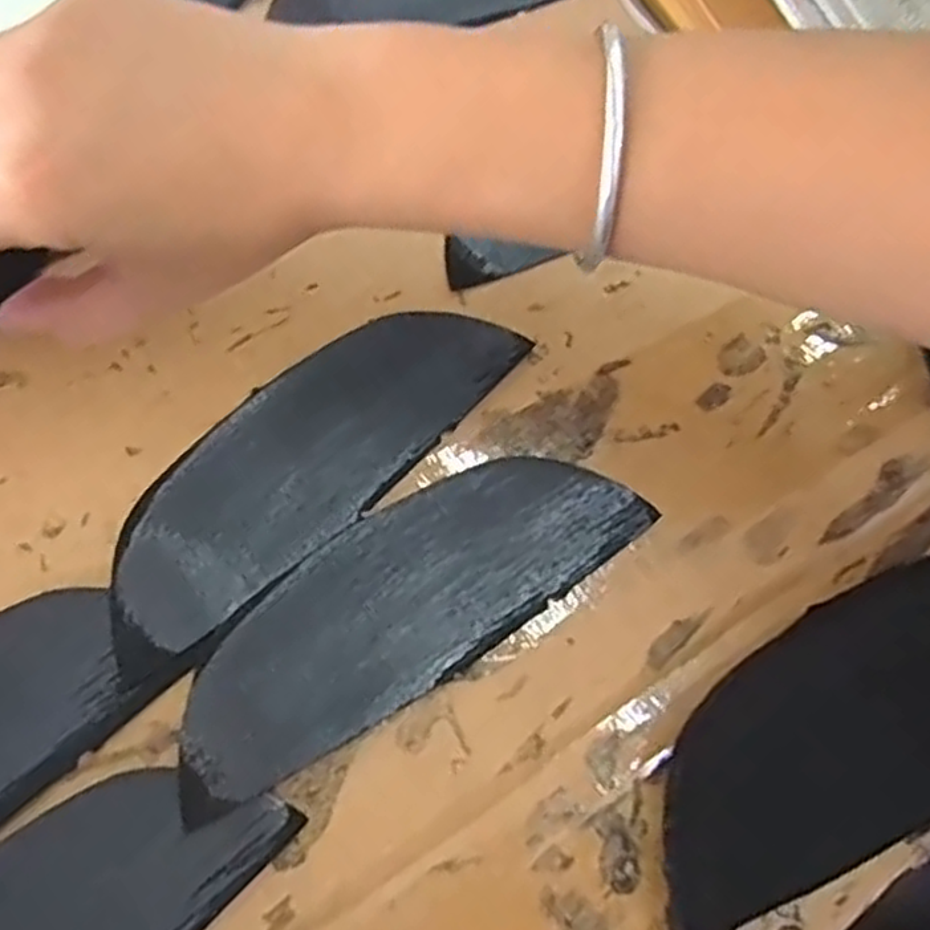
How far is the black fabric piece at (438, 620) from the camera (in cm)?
24.1
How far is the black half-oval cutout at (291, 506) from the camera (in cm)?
25.7
